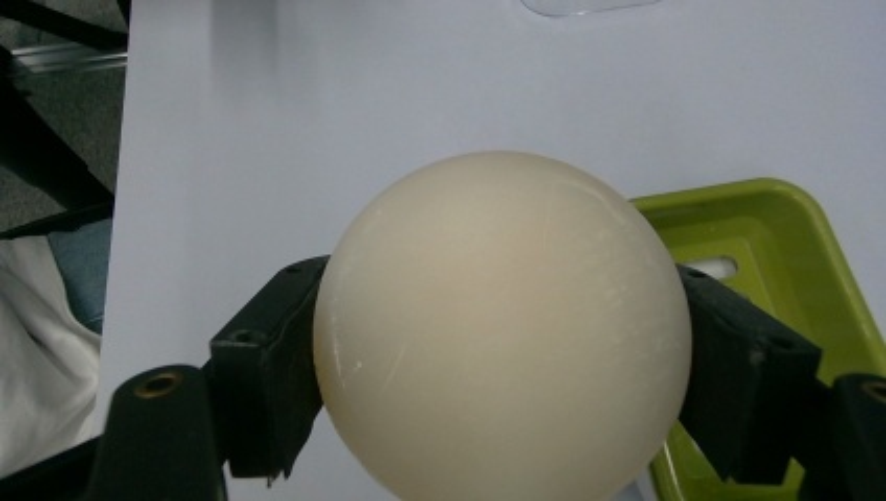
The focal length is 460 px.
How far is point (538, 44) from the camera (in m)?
0.261
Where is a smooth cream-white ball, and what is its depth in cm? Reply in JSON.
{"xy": [502, 341], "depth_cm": 7.1}
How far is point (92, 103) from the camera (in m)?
1.109
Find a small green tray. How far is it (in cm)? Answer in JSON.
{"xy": [749, 224], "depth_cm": 20.2}
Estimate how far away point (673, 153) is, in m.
0.233
